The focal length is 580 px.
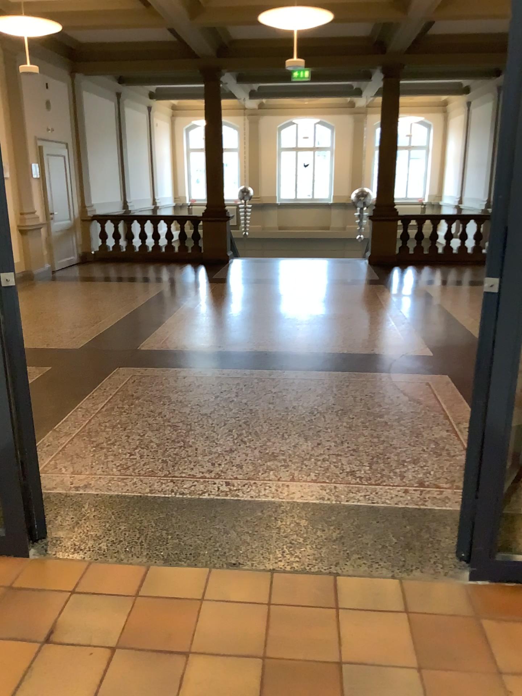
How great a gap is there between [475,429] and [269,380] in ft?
8.02

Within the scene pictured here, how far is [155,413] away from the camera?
3889 millimetres

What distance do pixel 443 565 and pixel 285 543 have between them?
65cm

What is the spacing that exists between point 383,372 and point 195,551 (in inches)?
103

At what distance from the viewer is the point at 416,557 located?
94.2 inches

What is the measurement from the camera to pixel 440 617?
2.06m

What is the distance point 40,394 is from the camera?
425 cm

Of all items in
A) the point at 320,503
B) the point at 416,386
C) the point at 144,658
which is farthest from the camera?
the point at 416,386

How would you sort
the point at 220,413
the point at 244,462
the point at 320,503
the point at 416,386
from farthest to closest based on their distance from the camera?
the point at 416,386 > the point at 220,413 > the point at 244,462 > the point at 320,503

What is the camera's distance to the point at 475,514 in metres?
2.23

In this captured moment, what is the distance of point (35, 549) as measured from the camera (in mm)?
2432

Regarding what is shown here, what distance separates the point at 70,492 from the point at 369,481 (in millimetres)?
1526

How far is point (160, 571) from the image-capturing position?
2311 millimetres

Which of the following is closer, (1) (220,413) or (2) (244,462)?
(2) (244,462)

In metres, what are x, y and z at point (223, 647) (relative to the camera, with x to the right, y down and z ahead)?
(-0.12, 1.03, 1.94)

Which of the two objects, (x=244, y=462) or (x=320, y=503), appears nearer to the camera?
(x=320, y=503)

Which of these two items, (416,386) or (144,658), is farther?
(416,386)

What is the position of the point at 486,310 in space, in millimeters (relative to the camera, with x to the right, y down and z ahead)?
(821, -110, 2090)

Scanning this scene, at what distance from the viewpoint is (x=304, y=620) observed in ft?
6.72

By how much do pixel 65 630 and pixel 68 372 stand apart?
9.52ft

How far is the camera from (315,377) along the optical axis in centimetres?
455

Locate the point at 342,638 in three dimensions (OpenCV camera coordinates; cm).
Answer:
(28, 102, 197)

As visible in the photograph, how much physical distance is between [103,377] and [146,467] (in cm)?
156
